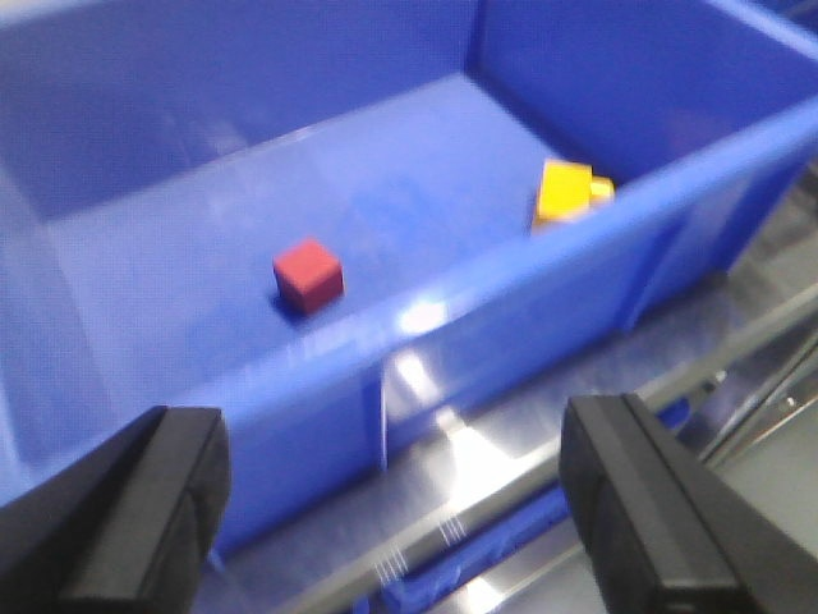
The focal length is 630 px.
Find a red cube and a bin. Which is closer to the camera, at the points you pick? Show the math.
Red cube: pixel (309, 274), depth ≈ 42.5 cm
Bin: pixel (422, 320), depth ≈ 25.4 cm
Compare the depths: 25.4 < 42.5
Closer to the camera: bin
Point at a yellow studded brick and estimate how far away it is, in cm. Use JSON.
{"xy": [569, 191], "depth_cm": 47.3}
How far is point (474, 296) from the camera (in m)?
0.260
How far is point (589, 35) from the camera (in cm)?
48.9
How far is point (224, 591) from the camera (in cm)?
32.9
